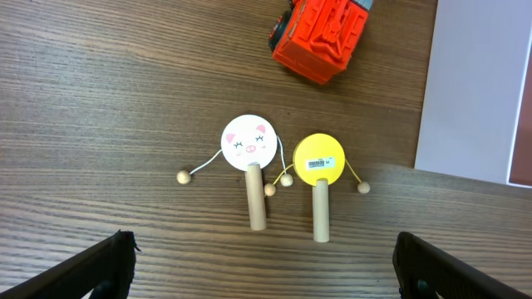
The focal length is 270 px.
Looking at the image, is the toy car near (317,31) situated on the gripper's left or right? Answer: Right.
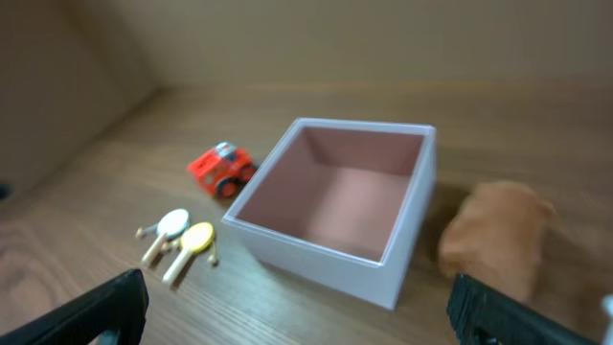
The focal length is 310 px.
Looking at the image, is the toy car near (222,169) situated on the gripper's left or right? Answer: Left.
